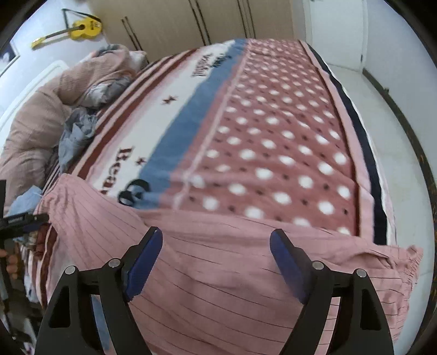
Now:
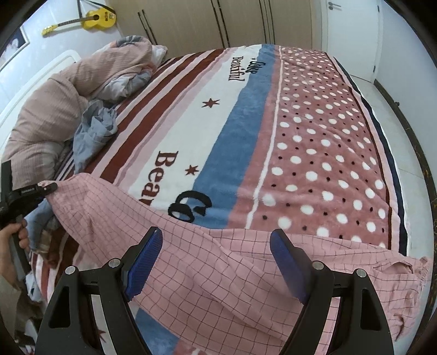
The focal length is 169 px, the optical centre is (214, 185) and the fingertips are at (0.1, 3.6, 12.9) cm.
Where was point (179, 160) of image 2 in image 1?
[133, 154]
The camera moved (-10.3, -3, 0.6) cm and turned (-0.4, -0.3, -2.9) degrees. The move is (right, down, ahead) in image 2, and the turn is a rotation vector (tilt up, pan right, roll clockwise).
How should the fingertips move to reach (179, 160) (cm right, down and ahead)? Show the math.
Match in image 1: (133, 154)
Lens distortion: too large to triangulate
Depth ≈ 32.8 cm
Right of the camera ≈ -7.0 cm
Down from the camera ≈ -4.9 cm
From the fingertips = (right, down, depth) - fingertips = (-7.0, -4.9, 32.8) - (0.1, 3.6, 12.9) = (-7.1, -8.5, 19.9) cm
Is that point where the fingertips would close? no
